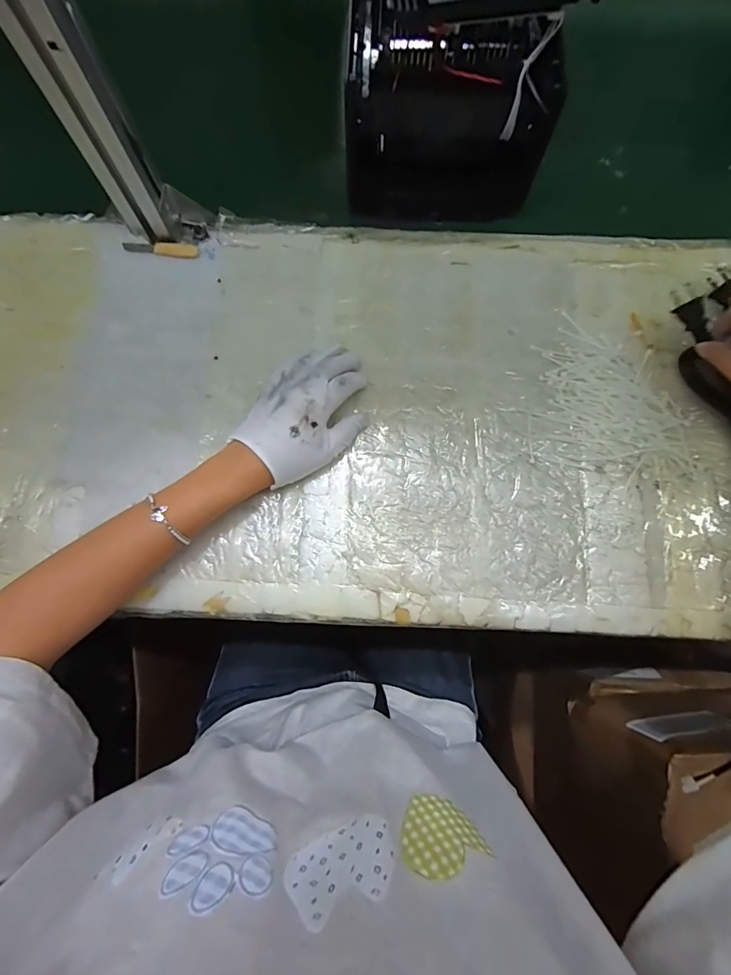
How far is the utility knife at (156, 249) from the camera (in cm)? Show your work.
Edges: (123, 248), (199, 251)
Physical span across the line of sight ≈ 8.2 cm
Span in the image = √((199 − 123)² + (251 − 248)²) = 76 px
Focal length ≈ 430 px
Distance = focal length × physical span ÷ span in the image = 430 × 8.2 ÷ 76 = 46.4 cm
